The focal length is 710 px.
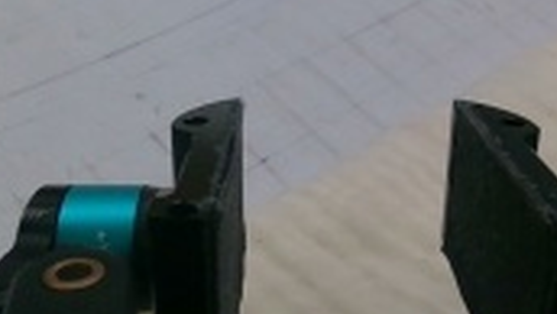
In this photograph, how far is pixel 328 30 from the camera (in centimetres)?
23.6

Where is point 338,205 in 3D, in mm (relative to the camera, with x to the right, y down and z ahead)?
(16, 13, 185)

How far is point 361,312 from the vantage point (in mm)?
165

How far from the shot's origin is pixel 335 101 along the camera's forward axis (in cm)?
21.5

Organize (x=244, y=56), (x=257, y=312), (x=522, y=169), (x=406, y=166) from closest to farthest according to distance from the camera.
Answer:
1. (x=522, y=169)
2. (x=257, y=312)
3. (x=406, y=166)
4. (x=244, y=56)

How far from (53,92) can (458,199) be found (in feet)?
0.43

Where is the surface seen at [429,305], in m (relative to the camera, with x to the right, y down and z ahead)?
(0.036, 0.035, 0.169)

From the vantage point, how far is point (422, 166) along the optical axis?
0.20 metres

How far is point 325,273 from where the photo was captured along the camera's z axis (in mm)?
170

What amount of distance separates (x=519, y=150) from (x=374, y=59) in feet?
0.48

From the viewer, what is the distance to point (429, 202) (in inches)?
7.55

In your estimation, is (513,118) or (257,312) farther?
(257,312)

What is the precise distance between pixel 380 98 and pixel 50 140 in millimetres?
99

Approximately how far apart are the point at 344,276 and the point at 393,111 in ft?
0.22

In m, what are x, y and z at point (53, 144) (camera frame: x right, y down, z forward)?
(-0.059, -0.004, 0.183)

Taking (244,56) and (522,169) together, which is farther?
(244,56)

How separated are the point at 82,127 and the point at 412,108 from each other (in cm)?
10.0

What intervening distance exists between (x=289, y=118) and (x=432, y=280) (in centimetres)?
6.3

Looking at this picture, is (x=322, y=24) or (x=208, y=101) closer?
(x=208, y=101)

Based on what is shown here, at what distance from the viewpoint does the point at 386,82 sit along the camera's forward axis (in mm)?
225

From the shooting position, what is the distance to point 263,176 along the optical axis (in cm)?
19.0

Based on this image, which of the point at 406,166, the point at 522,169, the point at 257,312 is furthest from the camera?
the point at 406,166

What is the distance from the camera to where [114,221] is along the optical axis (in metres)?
0.08
